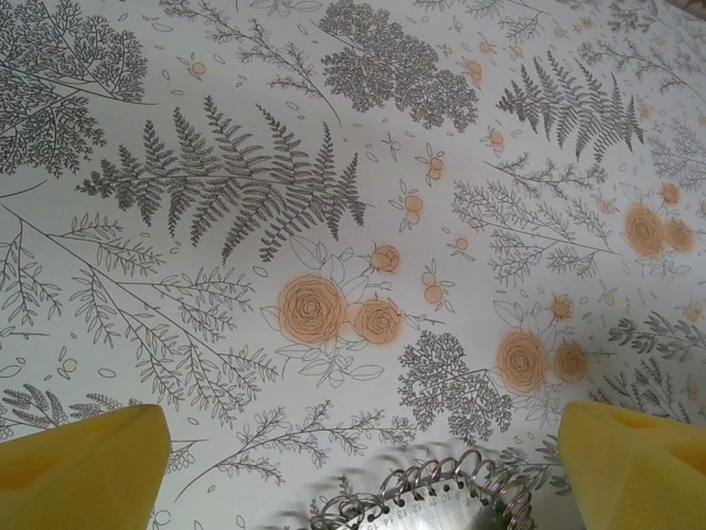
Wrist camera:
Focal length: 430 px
**Distance from camera to the point at (609, 388) minus distance to the point at (313, 416): what is it? Write numbers in words.**
Seven centimetres

**How far is the point at (399, 95) from me, looking through this camera? Write numbers in words.**
Thirty centimetres

**Quick one: depth of the point at (532, 494)? Write numbers in words.**
Twenty-seven centimetres

**If you measured from the camera, would the point at (23, 372) or the point at (256, 56) be closer?**
The point at (23, 372)

